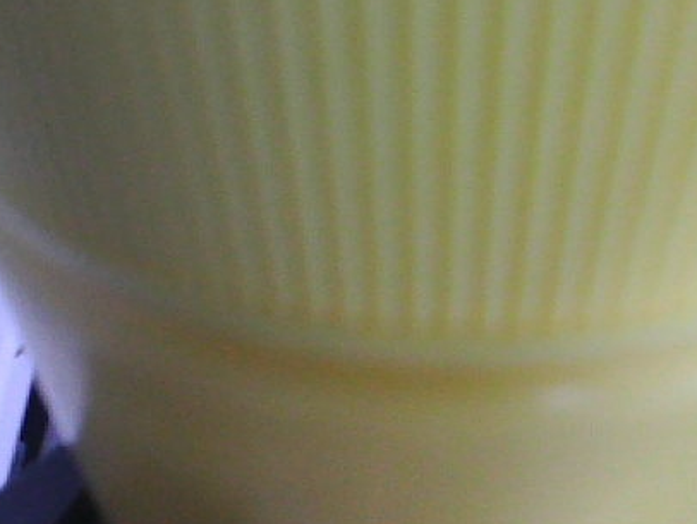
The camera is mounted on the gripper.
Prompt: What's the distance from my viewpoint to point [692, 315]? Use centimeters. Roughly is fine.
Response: Close to 6 centimeters.

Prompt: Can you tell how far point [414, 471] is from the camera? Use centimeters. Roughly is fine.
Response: Its depth is about 5 centimeters.

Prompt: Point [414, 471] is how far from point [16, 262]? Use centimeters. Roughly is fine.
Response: 4 centimeters

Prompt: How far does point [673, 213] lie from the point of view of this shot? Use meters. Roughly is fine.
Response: That's 0.06 meters.

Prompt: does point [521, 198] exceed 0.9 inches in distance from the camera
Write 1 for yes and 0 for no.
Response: 1

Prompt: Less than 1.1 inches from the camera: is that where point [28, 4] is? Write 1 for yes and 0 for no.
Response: 0

